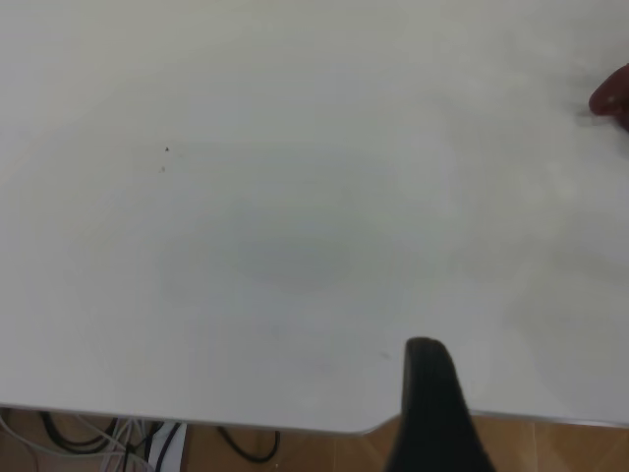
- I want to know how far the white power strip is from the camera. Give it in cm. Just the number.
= 129.0
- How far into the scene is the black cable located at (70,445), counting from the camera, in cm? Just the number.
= 128.1
